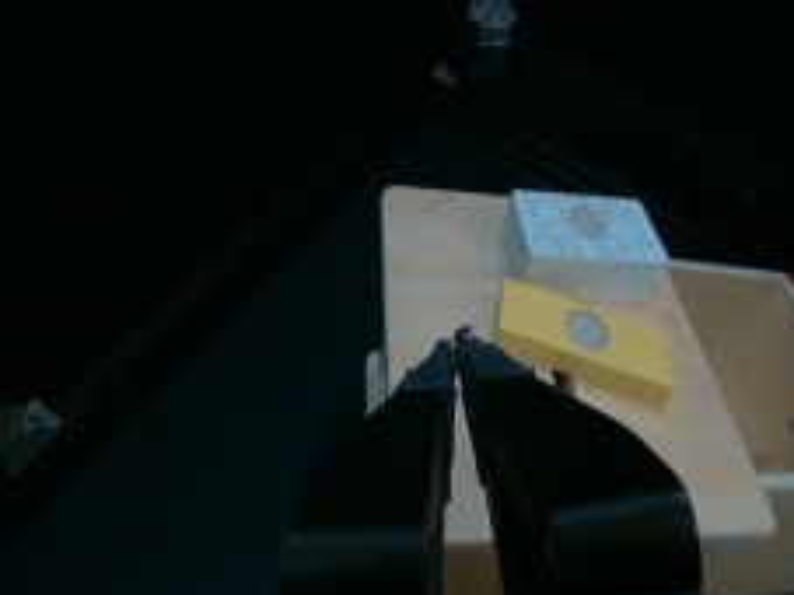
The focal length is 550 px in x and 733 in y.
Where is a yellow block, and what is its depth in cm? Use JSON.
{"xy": [540, 327], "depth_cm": 22.4}
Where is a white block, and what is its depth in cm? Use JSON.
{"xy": [575, 246], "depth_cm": 24.3}
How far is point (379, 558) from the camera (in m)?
0.07
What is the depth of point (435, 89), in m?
0.54
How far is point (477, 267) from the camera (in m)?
0.25
